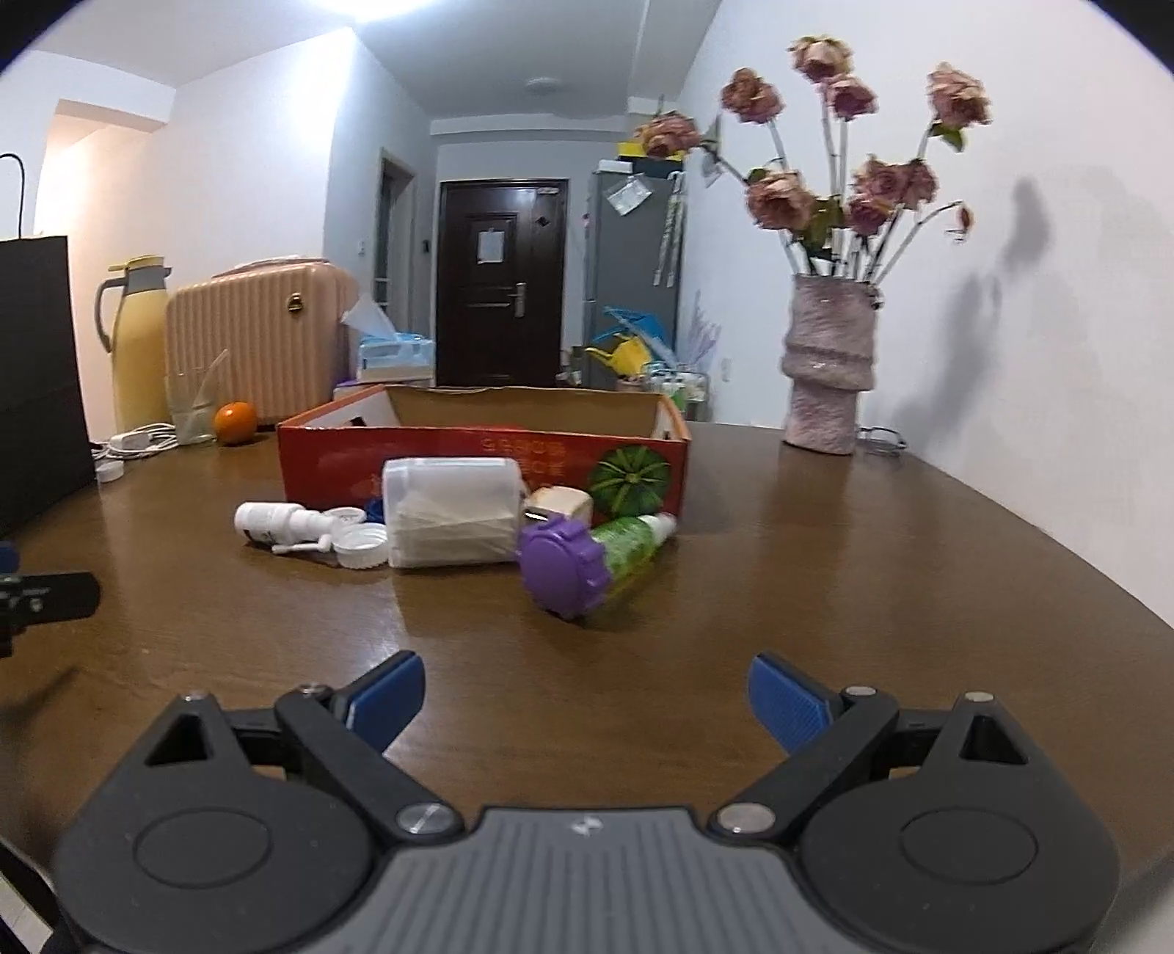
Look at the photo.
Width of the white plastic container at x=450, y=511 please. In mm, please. 82 mm
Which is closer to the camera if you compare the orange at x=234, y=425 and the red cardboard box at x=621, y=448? the red cardboard box
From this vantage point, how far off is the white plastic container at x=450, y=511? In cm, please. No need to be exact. 31 cm
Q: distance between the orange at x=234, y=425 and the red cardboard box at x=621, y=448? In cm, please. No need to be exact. 54 cm
